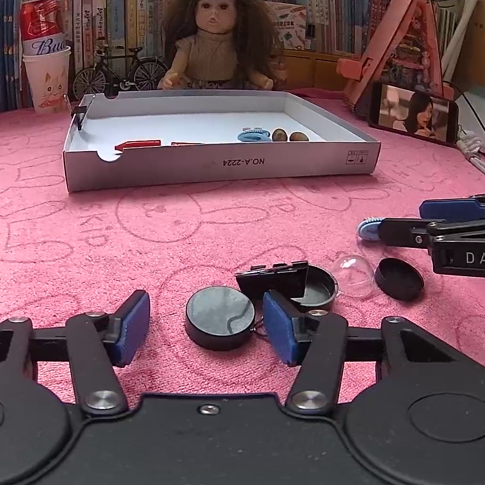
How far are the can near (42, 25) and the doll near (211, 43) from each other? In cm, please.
26.8 cm.
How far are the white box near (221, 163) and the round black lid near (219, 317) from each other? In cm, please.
16.2 cm.
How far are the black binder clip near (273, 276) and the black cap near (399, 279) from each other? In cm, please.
9.8 cm.
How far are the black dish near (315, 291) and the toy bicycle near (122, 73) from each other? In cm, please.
53.5 cm.
